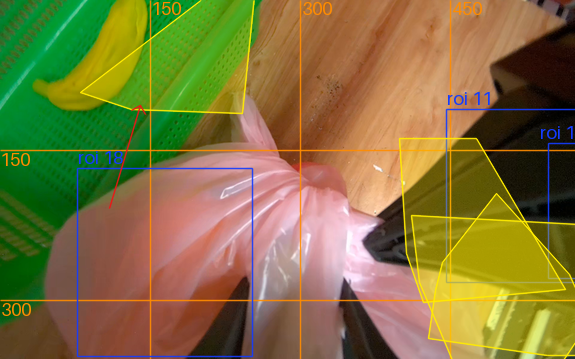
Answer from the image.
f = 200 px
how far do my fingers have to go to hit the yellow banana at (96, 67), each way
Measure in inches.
left by 8.1 inches; up by 3.4 inches; forward by 6.9 inches
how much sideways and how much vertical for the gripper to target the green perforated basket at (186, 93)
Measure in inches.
left by 3.5 inches; up by 2.7 inches
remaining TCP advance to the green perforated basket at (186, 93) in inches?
4.7 inches
